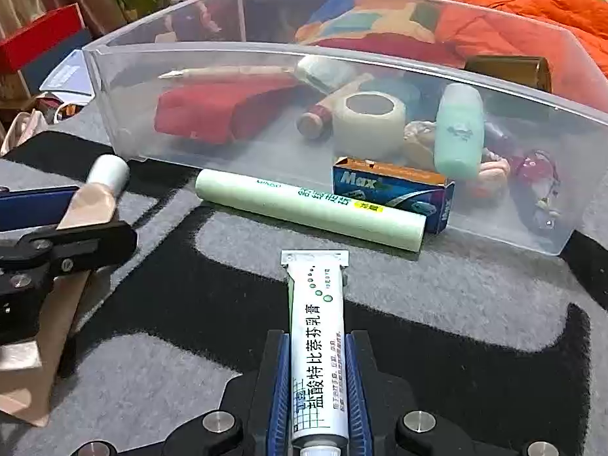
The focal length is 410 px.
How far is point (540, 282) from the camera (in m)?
0.149
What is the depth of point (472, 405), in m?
0.114
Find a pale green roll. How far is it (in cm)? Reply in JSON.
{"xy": [312, 209], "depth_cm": 16.7}
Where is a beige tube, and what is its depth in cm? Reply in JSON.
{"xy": [90, 202], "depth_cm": 17.0}
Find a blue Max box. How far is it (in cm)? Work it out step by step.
Location: (392, 190)
Endpoints: (333, 177), (450, 207)
Span in pixels = √((450 − 333)² + (207 − 177)²) = 121 px
Real span ≈ 5.0 cm
Distance from the camera = focal length × real span / span in pixels = 410 × 5.0 / 121 = 16.9 cm
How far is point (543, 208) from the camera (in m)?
0.146
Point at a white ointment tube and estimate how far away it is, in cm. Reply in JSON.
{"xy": [316, 334], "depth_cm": 11.9}
